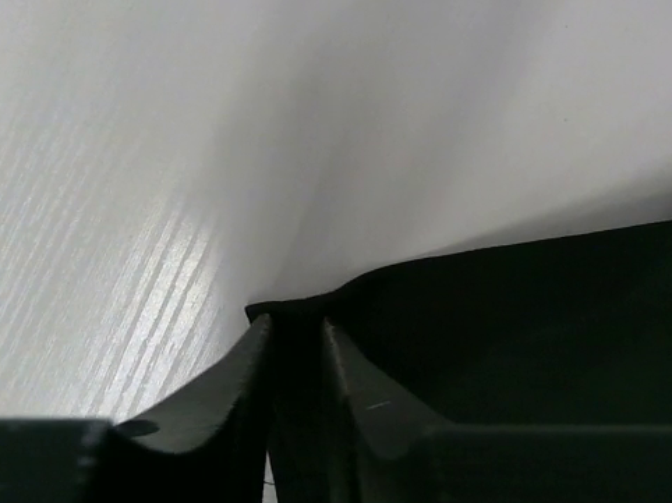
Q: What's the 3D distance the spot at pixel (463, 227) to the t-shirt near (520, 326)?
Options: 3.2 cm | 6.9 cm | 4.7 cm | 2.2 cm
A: 3.2 cm
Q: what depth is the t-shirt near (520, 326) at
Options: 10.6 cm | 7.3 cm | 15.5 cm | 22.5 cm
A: 15.5 cm
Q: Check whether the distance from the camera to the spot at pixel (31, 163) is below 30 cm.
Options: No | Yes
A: Yes
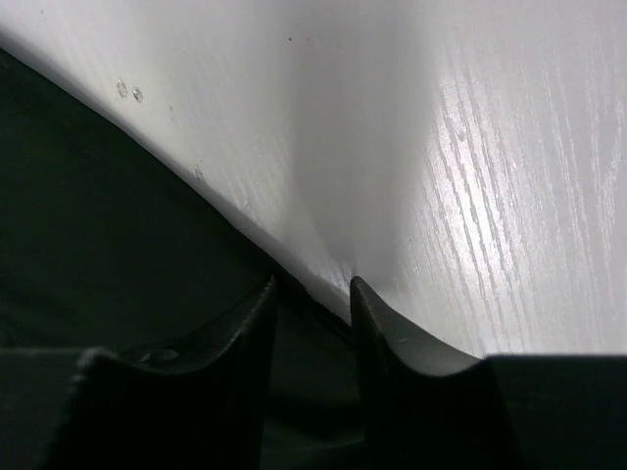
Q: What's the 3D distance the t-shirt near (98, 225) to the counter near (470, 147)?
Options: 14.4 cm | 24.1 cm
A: 14.4 cm
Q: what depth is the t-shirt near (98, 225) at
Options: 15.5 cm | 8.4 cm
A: 15.5 cm
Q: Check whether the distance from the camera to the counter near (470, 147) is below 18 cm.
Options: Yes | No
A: Yes
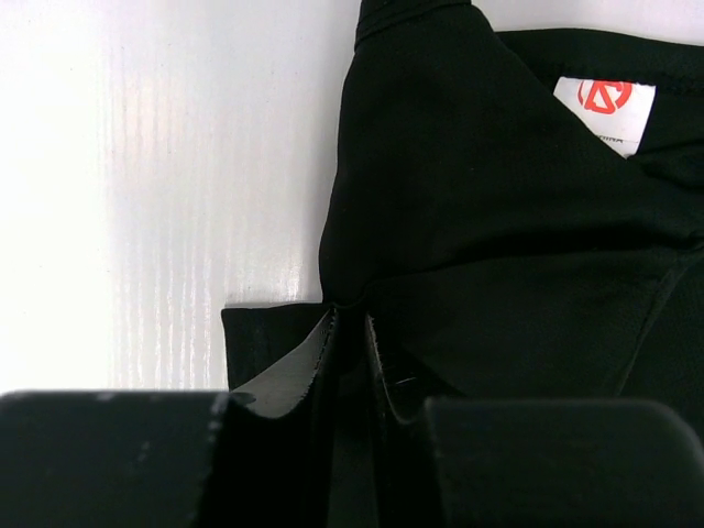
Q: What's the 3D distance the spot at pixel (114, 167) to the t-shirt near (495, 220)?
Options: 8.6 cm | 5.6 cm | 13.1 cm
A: 13.1 cm
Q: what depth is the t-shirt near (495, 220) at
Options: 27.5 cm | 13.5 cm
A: 13.5 cm
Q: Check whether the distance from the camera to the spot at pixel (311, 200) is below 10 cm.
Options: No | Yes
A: No
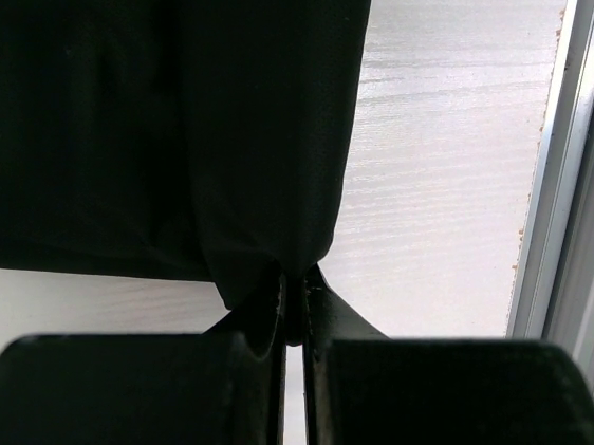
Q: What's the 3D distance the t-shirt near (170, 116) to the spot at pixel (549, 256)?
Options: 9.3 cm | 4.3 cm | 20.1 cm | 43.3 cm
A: 20.1 cm
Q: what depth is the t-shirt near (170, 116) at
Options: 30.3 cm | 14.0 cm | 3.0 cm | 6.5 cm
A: 14.0 cm
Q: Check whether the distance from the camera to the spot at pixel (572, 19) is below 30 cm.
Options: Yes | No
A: Yes
